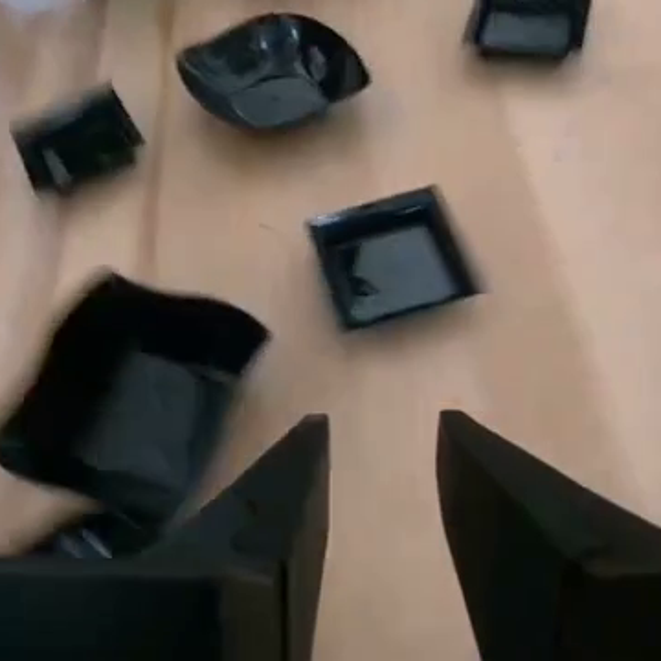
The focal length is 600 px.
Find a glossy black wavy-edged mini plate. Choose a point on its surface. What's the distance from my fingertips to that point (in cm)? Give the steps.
Where the fingertips would meet: at (378, 436), depth: about 10.9 cm
Glossy black wavy-edged mini plate: at (270, 72), depth: about 32.3 cm
Ahead = object depth - fingertip depth = 32.3 - 10.9 = 21.4 cm
Right of the fingertips: about -3.8 cm
Down from the fingertips: about -16.2 cm
Distance = sqrt(ahead^2 + right^2 + down^2) = sqrt(21.4^2 + (-3.8)^2 + (-16.2)^2) = 27.1 cm
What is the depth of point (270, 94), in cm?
31.6
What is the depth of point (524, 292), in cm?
25.4
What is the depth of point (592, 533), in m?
0.06
